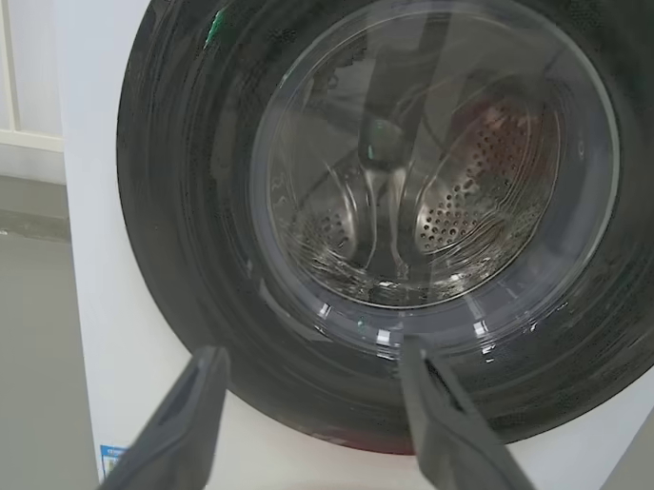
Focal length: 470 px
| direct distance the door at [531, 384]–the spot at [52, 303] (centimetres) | 85.7 |
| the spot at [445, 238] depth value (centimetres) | 41.0 |
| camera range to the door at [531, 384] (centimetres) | 38.5 |
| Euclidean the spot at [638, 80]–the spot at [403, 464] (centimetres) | 39.5 |
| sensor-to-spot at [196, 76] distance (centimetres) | 30.3 |
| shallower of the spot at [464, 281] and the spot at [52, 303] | spot at [464, 281] |
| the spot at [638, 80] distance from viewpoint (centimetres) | 30.7 |
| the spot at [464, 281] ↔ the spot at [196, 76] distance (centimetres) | 27.9 |
